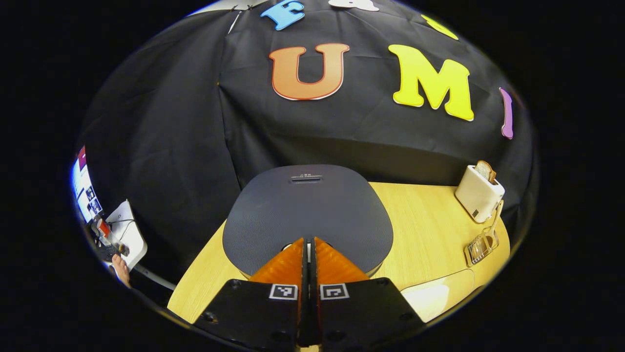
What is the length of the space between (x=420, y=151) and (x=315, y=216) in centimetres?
49.4

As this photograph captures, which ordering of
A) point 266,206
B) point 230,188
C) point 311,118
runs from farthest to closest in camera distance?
point 230,188 → point 311,118 → point 266,206

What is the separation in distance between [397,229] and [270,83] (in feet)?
2.297

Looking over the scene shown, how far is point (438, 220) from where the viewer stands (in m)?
0.347

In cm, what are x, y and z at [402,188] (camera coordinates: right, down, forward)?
(35.0, 5.0, 53.0)

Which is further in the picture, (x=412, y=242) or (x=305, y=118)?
(x=305, y=118)

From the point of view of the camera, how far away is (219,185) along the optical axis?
675 mm

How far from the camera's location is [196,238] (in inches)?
25.03

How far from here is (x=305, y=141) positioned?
56.2cm

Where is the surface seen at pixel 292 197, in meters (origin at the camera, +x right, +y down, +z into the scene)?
(-0.026, 0.030, 0.210)

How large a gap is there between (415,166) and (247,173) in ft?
2.458

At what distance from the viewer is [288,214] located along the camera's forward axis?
0.590 feet

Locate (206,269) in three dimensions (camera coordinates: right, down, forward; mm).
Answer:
(-244, 241, 234)

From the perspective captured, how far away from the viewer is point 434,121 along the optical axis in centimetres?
36.8

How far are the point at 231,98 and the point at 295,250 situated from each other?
70.4 centimetres

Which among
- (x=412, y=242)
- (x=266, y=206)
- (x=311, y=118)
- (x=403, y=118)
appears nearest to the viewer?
(x=266, y=206)

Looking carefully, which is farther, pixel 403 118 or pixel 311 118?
pixel 311 118

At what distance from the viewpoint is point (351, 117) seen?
1.539 feet

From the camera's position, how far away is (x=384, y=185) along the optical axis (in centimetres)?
56.9

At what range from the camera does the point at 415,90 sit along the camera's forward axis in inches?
13.26

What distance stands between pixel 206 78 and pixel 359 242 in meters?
0.836

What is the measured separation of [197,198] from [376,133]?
0.845 m

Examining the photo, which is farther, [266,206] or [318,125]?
[318,125]
